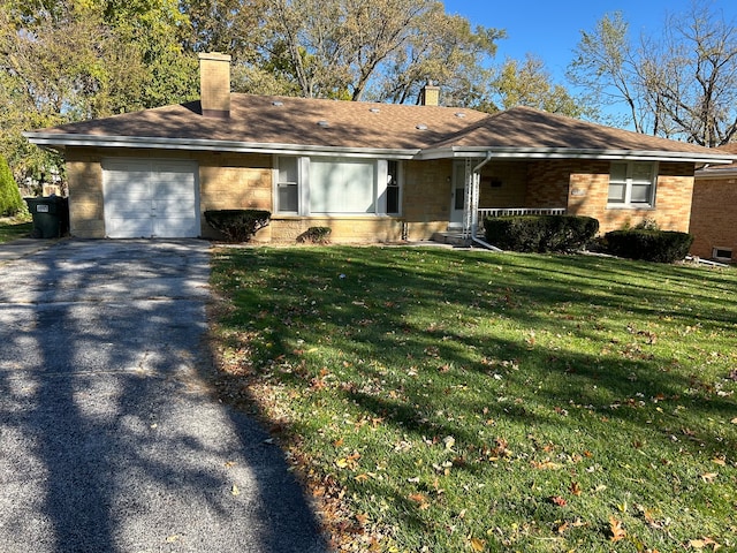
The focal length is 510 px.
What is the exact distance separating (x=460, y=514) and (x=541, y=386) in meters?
1.93

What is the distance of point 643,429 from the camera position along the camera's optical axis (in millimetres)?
3533

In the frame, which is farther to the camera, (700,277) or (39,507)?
(700,277)

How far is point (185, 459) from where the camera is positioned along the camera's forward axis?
10.1 feet

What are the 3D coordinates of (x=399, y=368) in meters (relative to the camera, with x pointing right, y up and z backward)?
(0.27, -0.82, -4.54)

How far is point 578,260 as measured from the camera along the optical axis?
11.6 metres

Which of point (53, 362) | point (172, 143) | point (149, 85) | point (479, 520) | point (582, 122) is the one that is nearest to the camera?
point (479, 520)

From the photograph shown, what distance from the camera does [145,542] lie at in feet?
7.73

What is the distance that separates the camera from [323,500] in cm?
271

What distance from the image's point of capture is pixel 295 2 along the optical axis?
87.7ft

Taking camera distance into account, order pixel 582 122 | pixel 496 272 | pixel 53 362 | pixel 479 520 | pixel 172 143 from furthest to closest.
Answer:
1. pixel 582 122
2. pixel 172 143
3. pixel 496 272
4. pixel 53 362
5. pixel 479 520

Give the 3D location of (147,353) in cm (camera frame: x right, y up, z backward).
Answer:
(-210, -73, -480)

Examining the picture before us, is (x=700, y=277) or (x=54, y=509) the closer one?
(x=54, y=509)

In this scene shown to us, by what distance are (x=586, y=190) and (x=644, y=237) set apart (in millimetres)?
2380

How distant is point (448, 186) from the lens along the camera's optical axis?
15.4 metres

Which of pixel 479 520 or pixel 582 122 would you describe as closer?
pixel 479 520

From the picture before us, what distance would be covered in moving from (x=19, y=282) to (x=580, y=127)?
1518 cm

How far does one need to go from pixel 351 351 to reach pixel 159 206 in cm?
1052

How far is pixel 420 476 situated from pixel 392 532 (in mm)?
504

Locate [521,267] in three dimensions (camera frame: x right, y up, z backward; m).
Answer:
(3.08, 0.17, -10.20)

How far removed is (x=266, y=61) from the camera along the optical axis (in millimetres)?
31234

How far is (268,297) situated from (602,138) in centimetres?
1227

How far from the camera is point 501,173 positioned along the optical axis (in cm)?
1599
